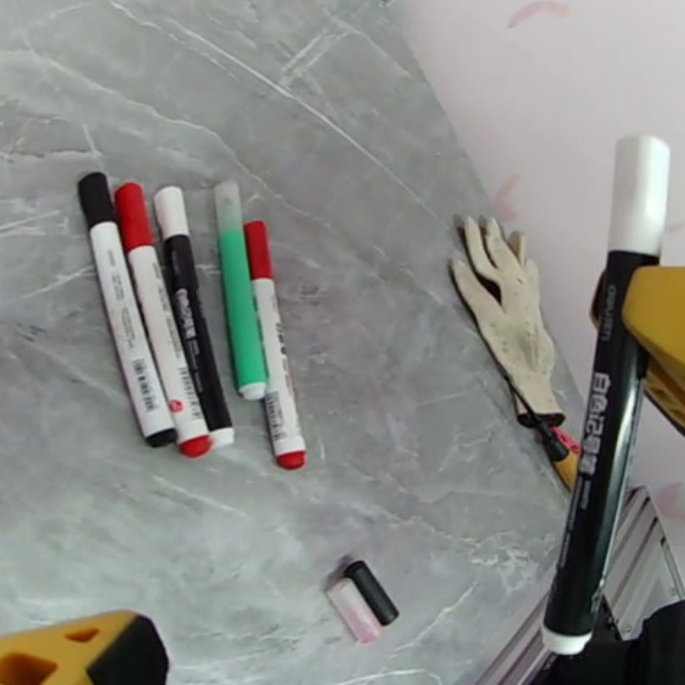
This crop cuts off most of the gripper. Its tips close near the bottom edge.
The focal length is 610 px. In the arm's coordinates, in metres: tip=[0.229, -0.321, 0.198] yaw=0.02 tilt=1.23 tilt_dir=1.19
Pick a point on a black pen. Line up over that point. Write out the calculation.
Black pen: at (597, 437)
Spot straight below the gripper: (89, 645)
Error right in the picture ≈ 0.055 m
Error up in the picture ≈ 0.056 m
Picture right, in the arm's axes = (cos(yaw), sin(yaw)) = (cos(0.02), sin(0.02)) = (1.000, 0.020)
Picture up, in the arm's axes = (-sin(yaw), cos(yaw)) = (-0.020, 1.000)
Move = error right * picture right + error up * picture up = 0.055 * (1.000, 0.020) + 0.056 * (-0.020, 1.000) = (0.054, 0.057) m
Target = tip + move = (0.229, -0.321) + (0.054, 0.057) = (0.283, -0.264) m
Distance to move = sqrt(0.054^2 + 0.057^2) = 0.079 m
Lined up already (within 0.02 m)? 0.079 >= 0.02, so no
